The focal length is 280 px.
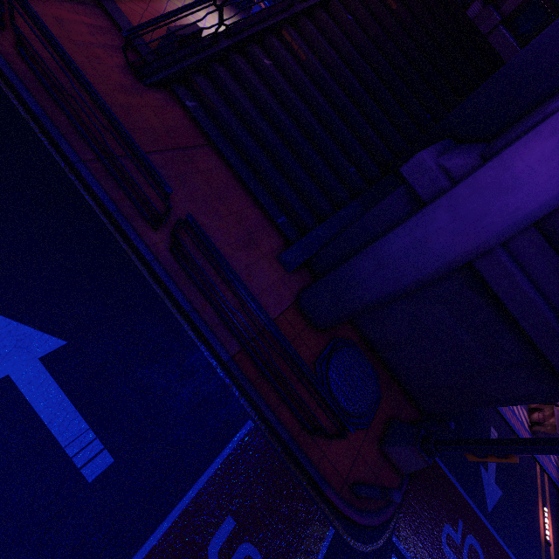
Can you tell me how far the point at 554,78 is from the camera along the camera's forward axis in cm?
597

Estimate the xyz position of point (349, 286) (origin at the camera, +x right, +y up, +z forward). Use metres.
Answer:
(1.49, -0.14, 5.93)

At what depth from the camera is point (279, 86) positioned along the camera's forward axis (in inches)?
340

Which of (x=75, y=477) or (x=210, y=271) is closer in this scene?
(x=75, y=477)

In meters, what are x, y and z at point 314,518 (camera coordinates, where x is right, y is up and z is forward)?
(0.65, -4.53, 5.30)

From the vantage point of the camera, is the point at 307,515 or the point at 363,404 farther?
the point at 363,404

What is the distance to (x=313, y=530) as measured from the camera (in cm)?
520

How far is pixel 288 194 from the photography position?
8188 mm

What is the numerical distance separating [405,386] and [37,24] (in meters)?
11.3

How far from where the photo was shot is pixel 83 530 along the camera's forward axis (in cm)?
365

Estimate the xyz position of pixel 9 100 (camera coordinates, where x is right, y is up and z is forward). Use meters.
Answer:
(-5.41, 3.59, 5.60)

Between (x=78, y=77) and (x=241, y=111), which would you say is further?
(x=241, y=111)

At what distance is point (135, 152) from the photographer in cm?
499

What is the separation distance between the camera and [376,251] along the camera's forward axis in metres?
5.36

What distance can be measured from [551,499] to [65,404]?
1553 centimetres

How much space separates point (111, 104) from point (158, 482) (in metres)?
8.01

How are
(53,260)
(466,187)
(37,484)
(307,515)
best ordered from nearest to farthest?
(37,484) → (466,187) → (53,260) → (307,515)

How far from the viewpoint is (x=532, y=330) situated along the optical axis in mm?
5215

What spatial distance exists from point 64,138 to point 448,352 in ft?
31.7

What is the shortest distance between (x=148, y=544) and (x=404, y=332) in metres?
6.44

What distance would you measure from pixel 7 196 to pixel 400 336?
8743 mm

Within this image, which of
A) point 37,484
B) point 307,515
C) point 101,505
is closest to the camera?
point 37,484

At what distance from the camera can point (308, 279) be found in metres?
7.84
